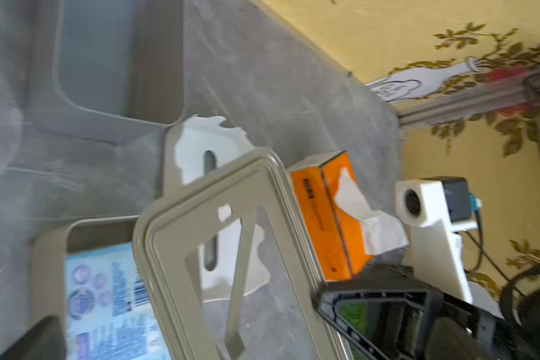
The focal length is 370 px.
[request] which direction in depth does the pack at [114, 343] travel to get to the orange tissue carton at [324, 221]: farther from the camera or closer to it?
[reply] Farther
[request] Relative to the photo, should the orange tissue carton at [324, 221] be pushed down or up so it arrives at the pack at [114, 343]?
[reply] Down
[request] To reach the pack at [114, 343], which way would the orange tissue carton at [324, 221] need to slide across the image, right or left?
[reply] Left
